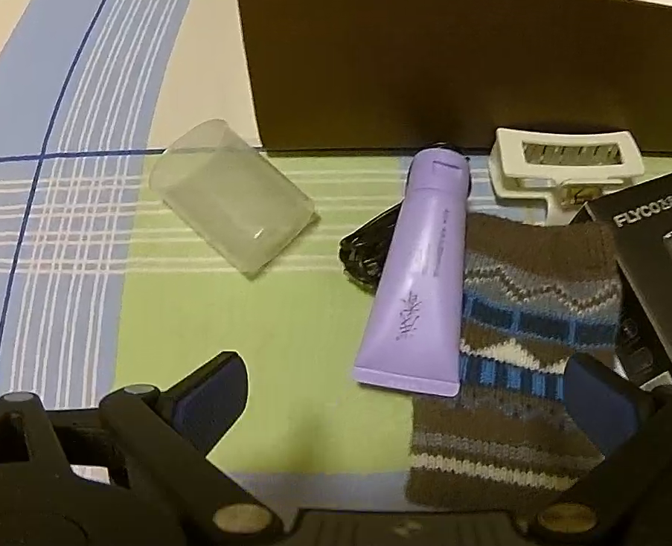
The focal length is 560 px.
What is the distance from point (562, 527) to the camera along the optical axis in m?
0.06

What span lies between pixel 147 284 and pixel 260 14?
14.3 centimetres

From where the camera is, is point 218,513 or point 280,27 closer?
point 218,513

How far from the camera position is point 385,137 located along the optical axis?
290mm

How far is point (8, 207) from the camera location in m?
0.29

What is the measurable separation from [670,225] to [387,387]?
0.518 ft

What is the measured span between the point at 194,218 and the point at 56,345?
0.10 m

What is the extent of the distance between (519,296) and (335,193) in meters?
0.11

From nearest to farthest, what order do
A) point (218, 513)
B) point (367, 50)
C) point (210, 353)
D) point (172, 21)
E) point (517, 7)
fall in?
1. point (218, 513)
2. point (517, 7)
3. point (367, 50)
4. point (210, 353)
5. point (172, 21)

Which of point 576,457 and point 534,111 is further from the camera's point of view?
point 534,111

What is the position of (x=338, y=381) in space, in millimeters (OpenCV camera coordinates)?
(1, 50, 253)

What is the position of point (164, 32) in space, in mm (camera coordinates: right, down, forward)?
(-122, -161, 344)

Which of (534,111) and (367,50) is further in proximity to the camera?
(534,111)

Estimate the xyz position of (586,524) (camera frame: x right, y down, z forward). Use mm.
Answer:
(29, 32, 58)

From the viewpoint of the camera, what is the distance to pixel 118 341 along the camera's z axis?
26.0 cm

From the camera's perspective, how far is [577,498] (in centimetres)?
6.3

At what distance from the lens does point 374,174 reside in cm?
30.0

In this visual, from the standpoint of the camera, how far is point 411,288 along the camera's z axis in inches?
9.33

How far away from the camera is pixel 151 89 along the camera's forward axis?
324mm

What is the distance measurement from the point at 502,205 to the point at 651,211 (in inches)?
3.25

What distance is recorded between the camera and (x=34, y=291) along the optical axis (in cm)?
27.0

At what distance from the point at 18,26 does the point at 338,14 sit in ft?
0.98

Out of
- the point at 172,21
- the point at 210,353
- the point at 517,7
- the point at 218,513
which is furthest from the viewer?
the point at 172,21
